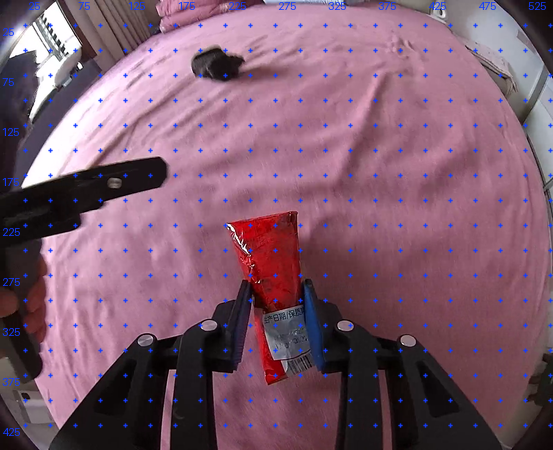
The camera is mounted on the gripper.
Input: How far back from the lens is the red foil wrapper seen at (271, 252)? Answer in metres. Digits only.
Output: 0.119
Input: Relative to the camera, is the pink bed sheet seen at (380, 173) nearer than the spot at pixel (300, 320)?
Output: no
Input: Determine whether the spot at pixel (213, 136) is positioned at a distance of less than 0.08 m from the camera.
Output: no
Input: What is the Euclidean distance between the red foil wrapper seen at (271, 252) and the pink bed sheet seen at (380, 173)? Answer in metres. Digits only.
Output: 0.116
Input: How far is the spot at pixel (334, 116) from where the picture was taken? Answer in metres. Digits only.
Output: 0.189
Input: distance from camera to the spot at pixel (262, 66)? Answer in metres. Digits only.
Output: 0.256
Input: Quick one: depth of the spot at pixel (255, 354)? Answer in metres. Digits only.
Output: 0.129
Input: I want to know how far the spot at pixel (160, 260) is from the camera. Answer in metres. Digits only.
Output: 0.168
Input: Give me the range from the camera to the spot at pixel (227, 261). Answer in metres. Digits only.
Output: 0.156
